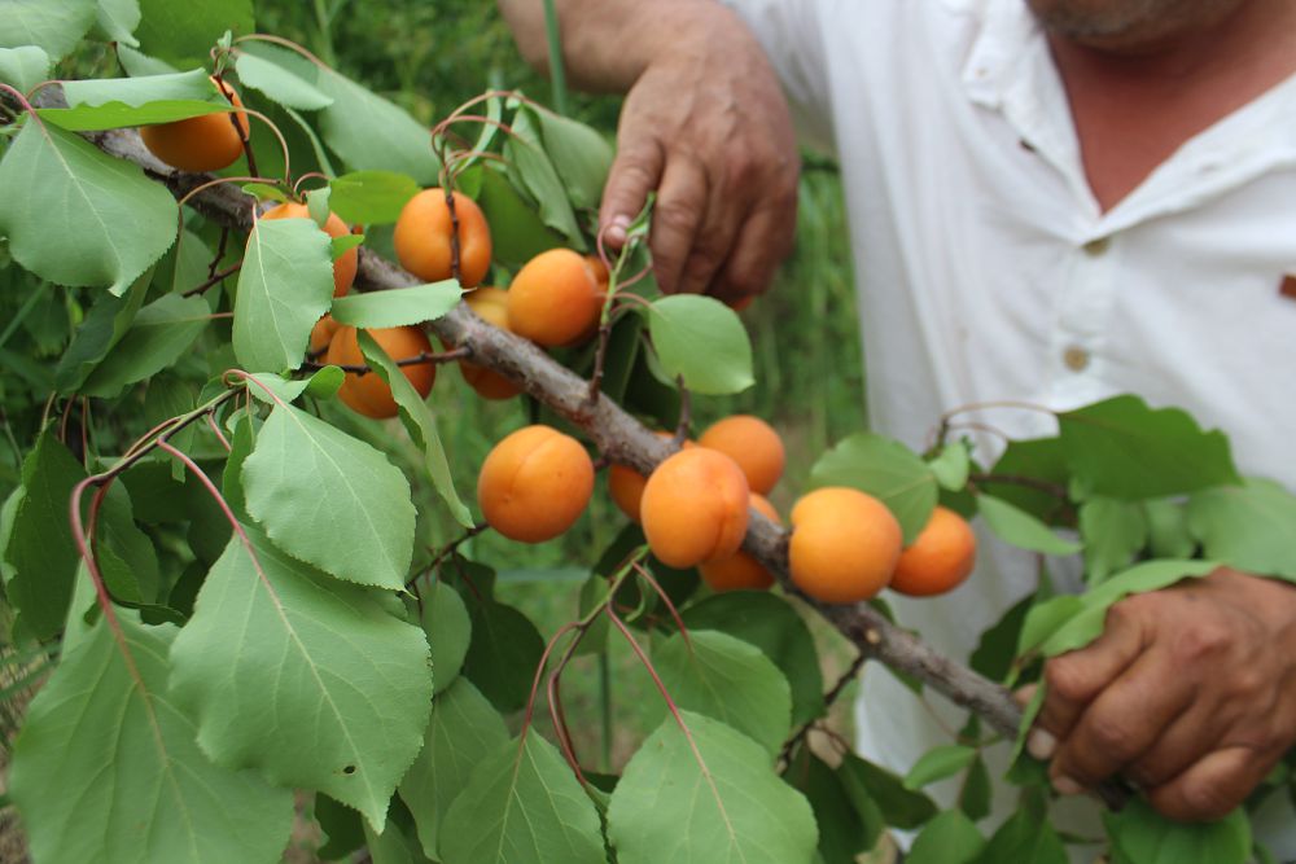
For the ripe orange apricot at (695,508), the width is 1.6 inches.
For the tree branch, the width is 0.7 inches.
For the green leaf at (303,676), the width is 3.2 inches.
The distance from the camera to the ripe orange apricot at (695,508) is 20.8 inches.
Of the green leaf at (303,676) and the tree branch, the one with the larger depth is the tree branch.
